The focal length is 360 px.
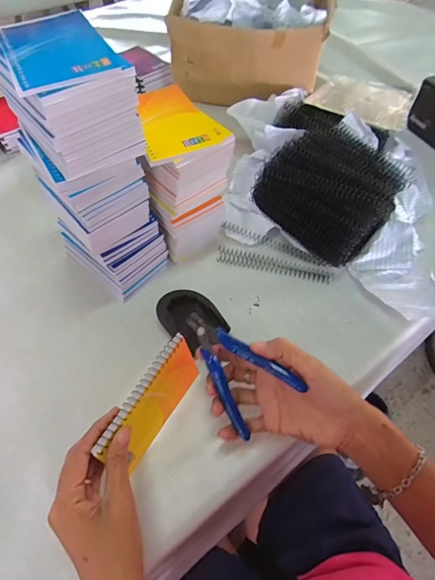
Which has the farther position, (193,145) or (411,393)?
(411,393)

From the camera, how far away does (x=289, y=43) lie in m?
0.58

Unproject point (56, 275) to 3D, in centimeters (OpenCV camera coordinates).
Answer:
(-23.2, -2.2, 51.6)

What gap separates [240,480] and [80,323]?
27.2 cm

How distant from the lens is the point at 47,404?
415 millimetres

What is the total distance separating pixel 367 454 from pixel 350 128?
459 millimetres

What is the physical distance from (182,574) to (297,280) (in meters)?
0.36

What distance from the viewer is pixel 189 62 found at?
0.65m

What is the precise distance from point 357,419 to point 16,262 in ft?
1.61

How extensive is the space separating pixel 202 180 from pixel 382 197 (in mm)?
234

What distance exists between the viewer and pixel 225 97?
701mm

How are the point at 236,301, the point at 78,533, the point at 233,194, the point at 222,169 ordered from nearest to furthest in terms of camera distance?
the point at 78,533
the point at 222,169
the point at 236,301
the point at 233,194

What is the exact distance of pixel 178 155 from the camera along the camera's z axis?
0.37 m

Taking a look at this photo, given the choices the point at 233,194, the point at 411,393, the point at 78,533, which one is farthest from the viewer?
the point at 411,393

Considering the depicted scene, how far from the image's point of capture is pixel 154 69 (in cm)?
73.0

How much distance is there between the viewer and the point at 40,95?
0.878 feet

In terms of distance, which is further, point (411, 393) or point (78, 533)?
point (411, 393)

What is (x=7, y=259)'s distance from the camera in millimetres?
532

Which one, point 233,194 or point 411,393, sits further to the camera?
point 411,393

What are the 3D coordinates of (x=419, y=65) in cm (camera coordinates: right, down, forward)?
(60.2, -67.2, 106.0)

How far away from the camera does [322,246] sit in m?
0.48

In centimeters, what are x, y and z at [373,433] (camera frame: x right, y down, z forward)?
(13.7, 12.5, 32.9)

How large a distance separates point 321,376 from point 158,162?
259 millimetres
